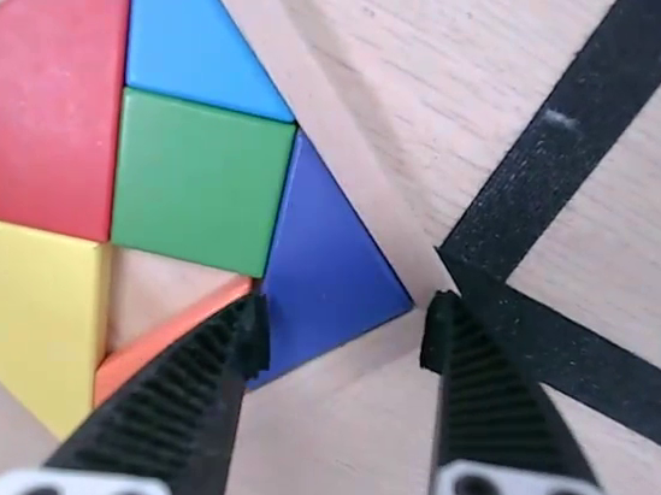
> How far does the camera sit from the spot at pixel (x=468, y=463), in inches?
It's roughly 3.2 inches from the lens.
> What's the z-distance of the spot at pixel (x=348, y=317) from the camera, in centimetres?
About 13.0 centimetres from the camera.
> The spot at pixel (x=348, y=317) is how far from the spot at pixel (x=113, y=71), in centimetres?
Close to 7.3 centimetres.
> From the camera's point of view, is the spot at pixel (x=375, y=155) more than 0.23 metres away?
No.
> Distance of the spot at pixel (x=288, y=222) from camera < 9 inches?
Yes.
